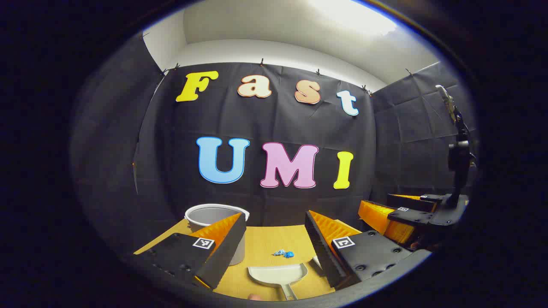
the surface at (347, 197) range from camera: 799 mm
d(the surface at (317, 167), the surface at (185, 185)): 837 mm
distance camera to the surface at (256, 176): 760 mm
